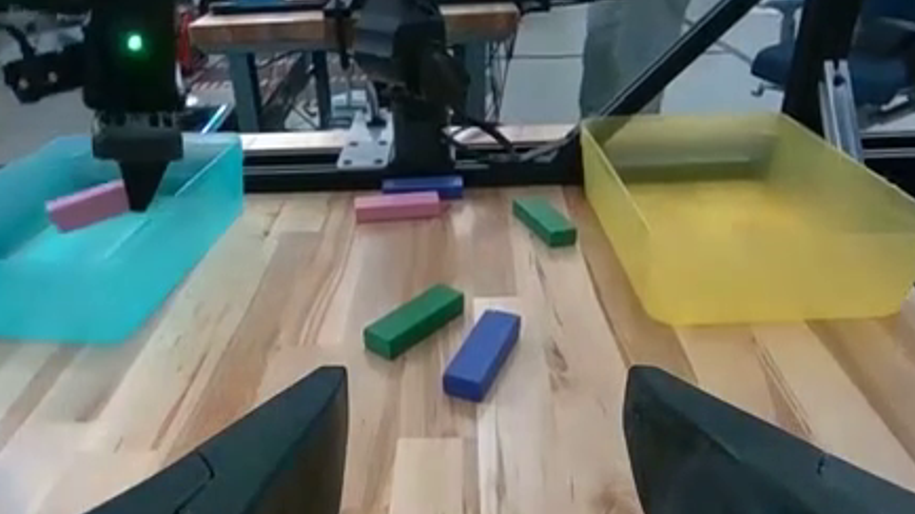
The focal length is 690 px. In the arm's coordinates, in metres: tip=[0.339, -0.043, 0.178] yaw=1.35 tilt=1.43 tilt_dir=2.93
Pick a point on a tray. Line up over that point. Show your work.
Tray: pixel (5, 287)
Where the gripper would land: below the picture
Gap right in the picture ≈ -0.298 m
Gap up in the picture ≈ 0.299 m
Picture right, in the arm's axes = (cos(yaw), sin(yaw)) = (cos(1.35), sin(1.35)) = (0.219, 0.976)
Picture up, in the arm's axes = (-sin(yaw), cos(yaw)) = (-0.976, 0.219)
Move = gap right × picture right + gap up × picture up = -0.298 × (0.219, 0.976) + 0.299 × (-0.976, 0.219) = (-0.357, -0.225) m
Goal = tip + move = (0.339, -0.043) + (-0.357, -0.225) = (-0.018, -0.268) m
Distance to move = √((-0.357)² + (-0.225)²) = 0.422 m
Lined up to begin with (within 0.02 m)? 0.422 ≥ 0.02, so no
